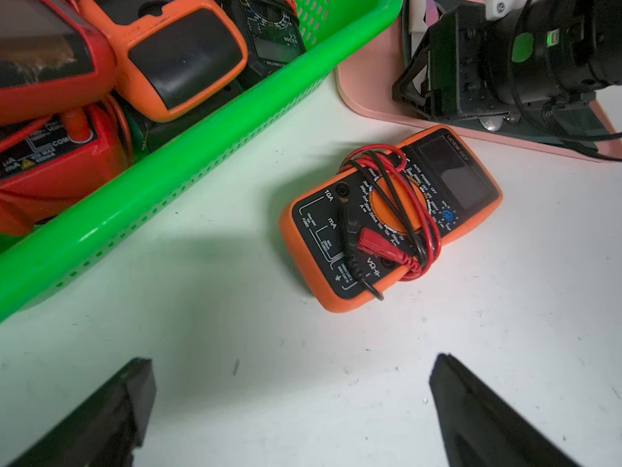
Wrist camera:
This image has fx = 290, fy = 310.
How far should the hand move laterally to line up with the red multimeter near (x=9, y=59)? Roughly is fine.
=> Left: 10 centimeters
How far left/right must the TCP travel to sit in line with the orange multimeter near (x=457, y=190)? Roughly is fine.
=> Right: 12 centimeters
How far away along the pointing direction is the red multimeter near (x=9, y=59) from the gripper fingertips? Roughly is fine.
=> About 5 centimeters
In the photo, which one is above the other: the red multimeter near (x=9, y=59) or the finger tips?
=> The red multimeter near (x=9, y=59)
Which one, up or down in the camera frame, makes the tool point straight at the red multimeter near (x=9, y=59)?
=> Up
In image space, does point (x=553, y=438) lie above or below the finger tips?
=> Below
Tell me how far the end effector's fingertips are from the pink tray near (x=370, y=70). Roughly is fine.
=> About 30 centimeters
